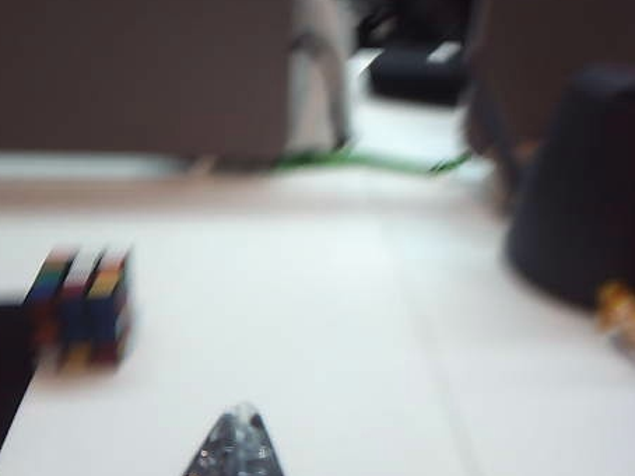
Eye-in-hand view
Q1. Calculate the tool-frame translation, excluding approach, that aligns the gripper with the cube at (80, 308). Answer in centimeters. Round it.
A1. Left by 14 cm, then down by 22 cm.

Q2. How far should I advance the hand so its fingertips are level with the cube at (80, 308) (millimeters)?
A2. 244 mm.

